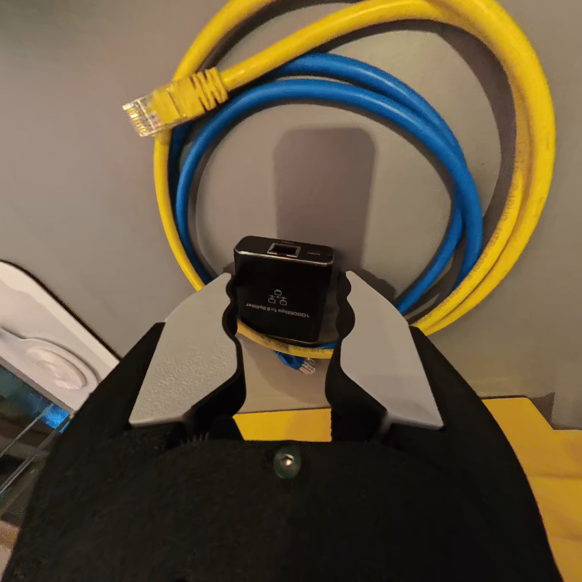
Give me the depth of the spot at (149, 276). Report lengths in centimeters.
The spot at (149, 276) has a depth from the camera of 17.6 cm.
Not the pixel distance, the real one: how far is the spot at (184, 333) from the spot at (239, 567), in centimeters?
distance from the spot at (184, 333) to the spot at (239, 567) is roughly 6.3 cm
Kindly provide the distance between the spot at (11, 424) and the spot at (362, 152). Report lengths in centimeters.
The distance of the spot at (11, 424) from the spot at (362, 152) is about 435.1 cm.
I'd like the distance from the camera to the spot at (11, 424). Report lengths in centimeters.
The spot at (11, 424) is at a depth of 271.0 cm.
